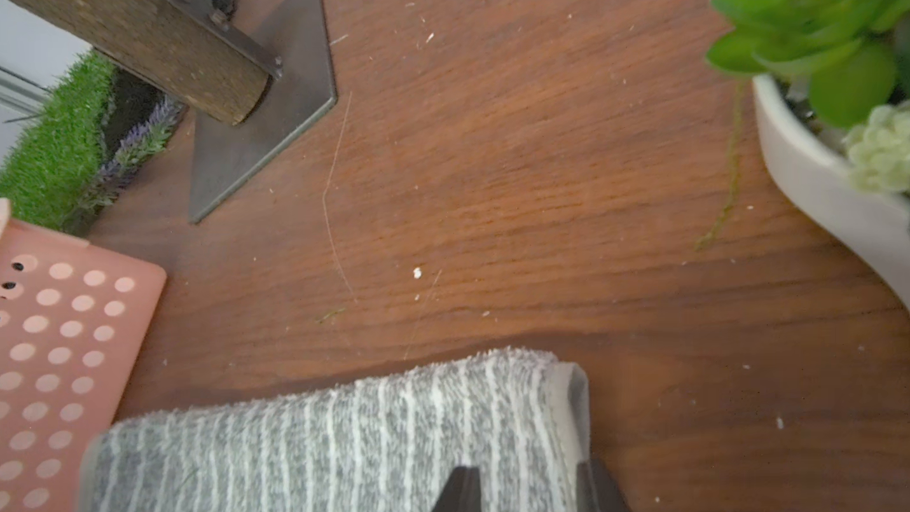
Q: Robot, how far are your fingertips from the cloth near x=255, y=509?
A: 14.4 cm
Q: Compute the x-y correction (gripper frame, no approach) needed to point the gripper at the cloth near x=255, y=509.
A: left by 10.6 cm / down by 8.3 cm
